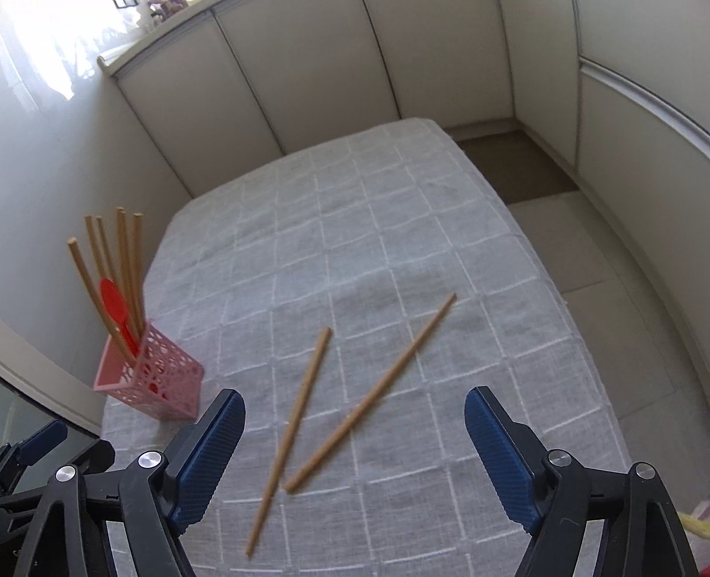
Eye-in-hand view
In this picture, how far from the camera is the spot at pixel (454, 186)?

40.7 cm.

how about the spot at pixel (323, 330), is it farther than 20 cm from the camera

Yes.

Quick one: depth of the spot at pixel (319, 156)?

55.7 cm.

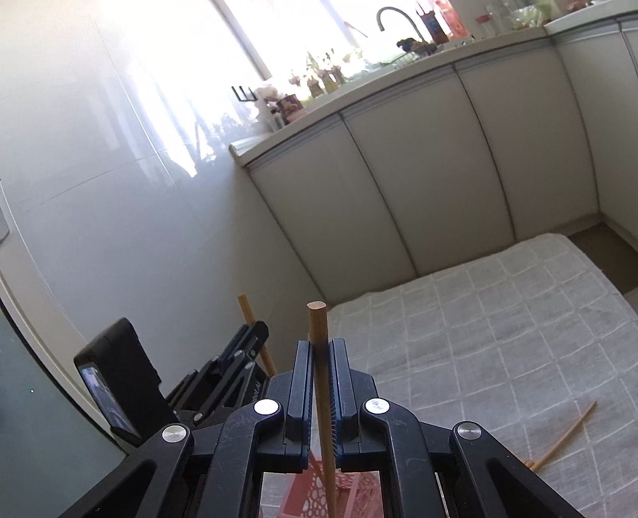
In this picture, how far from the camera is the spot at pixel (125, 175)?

56.2 cm.

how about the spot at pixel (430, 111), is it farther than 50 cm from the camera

Yes.

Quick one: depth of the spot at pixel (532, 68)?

57.2 cm.

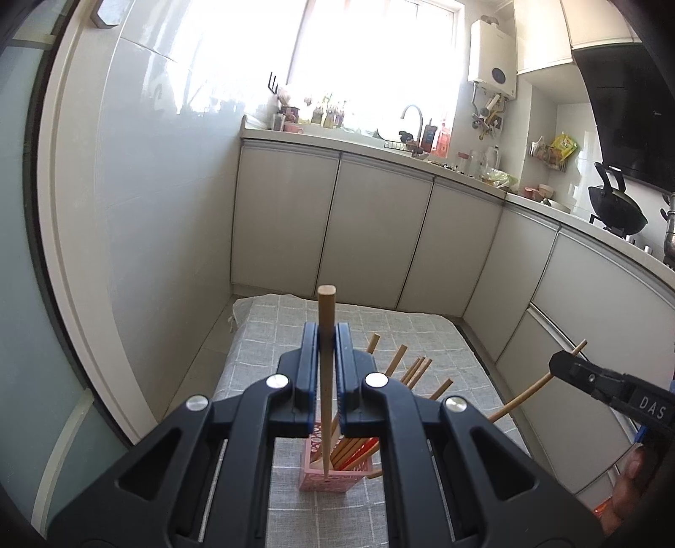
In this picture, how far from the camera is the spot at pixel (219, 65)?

51.8 cm.

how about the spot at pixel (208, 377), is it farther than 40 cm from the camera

Yes.

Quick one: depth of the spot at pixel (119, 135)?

28.5 cm.

